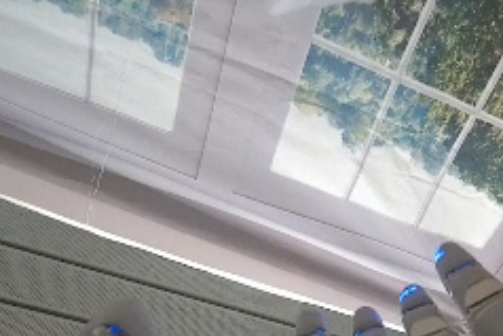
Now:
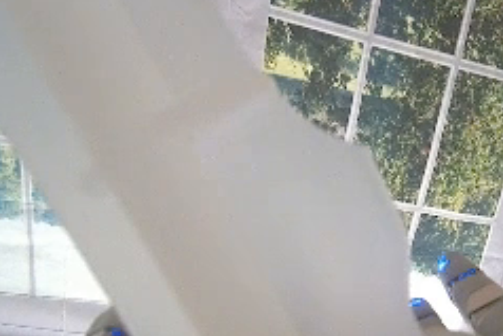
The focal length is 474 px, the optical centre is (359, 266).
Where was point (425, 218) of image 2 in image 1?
[480, 124]
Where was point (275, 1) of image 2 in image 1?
out of view
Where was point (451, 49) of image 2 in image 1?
out of view
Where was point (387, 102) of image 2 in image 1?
out of view
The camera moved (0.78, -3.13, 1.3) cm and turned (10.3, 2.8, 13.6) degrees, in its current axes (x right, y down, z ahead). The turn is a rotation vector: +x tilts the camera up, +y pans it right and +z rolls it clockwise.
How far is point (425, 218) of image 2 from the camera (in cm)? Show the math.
Match in image 1: (480, 124)
Lens distortion: small, but non-square pixels can throw off triangulation
Depth ≈ 72.0 cm
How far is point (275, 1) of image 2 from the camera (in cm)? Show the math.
Match in image 1: out of view, so can't triangulate
Depth ≈ 55.8 cm
